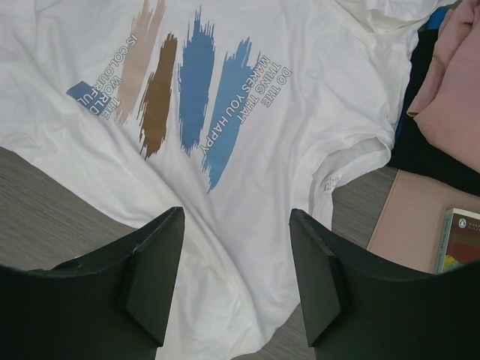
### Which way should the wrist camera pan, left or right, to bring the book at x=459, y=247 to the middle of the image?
right

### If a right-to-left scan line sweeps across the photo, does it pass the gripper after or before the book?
after

